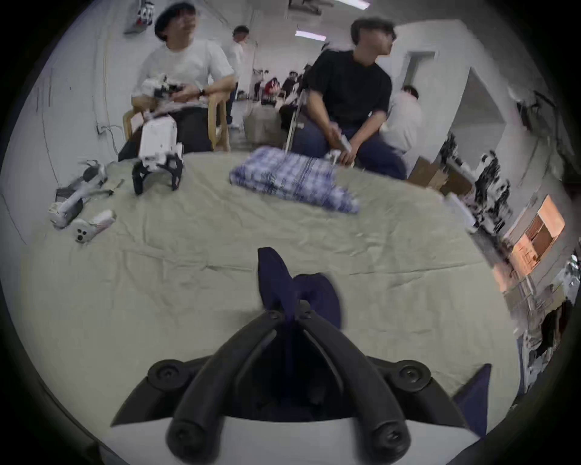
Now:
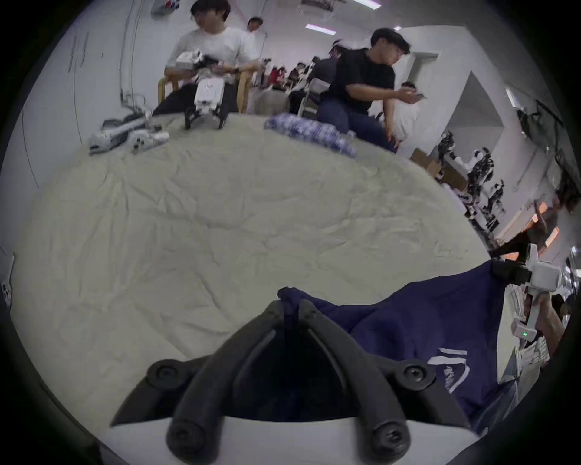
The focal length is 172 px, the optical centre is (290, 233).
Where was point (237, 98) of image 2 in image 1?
[208, 128]
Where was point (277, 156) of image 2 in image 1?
[235, 256]
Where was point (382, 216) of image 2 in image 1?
[385, 349]
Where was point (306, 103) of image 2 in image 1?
[298, 119]
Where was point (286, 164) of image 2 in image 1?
[247, 276]
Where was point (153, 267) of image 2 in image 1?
out of view
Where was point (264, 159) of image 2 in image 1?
[214, 268]
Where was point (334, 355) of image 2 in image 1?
on the gripper
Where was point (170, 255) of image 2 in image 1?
out of view
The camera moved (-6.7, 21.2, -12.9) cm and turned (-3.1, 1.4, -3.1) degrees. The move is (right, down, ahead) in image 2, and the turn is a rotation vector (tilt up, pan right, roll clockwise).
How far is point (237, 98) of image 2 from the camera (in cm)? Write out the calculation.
Same point in image 1: (208, 128)
Lens distortion: too large to triangulate
Depth ≈ 73.7 cm
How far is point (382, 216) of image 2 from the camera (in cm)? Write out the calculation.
Same point in image 1: (385, 349)
Lens distortion: too large to triangulate
Depth ≈ 34.1 cm
